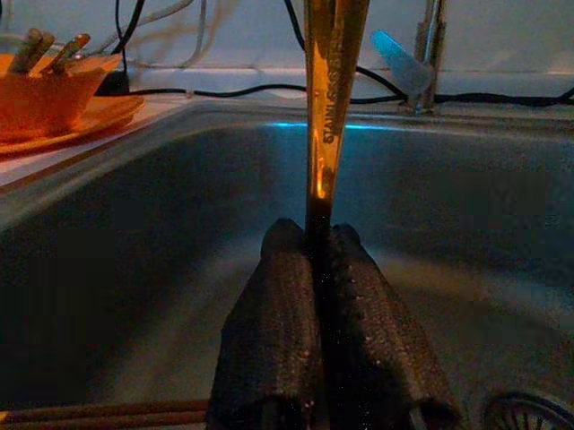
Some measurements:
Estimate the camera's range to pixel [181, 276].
368 millimetres
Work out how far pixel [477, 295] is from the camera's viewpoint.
370 millimetres
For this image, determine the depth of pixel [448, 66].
410 millimetres
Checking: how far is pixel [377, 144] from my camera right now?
371 millimetres
